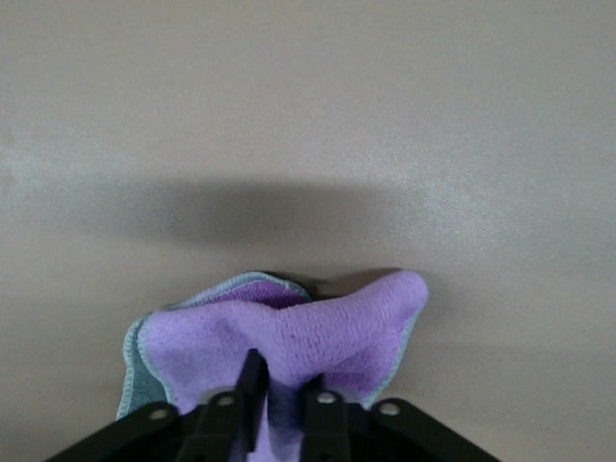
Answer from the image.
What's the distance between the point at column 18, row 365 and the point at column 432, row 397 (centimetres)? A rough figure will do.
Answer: The point at column 432, row 397 lies at a distance from the point at column 18, row 365 of about 22 centimeters.
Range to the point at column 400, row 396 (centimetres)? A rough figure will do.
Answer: The camera depth at the point at column 400, row 396 is 18 centimeters.
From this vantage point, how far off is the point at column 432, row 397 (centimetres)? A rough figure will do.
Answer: The camera sees the point at column 432, row 397 at a depth of 18 centimeters.
